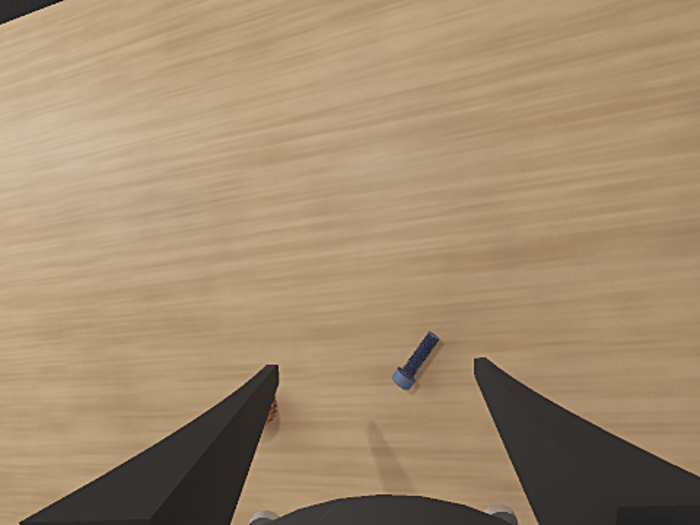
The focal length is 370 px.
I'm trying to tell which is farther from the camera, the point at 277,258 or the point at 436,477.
point at 277,258
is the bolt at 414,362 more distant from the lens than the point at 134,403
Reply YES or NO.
NO.
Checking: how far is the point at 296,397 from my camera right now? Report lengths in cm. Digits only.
23.1
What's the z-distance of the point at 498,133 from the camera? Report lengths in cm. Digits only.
20.3
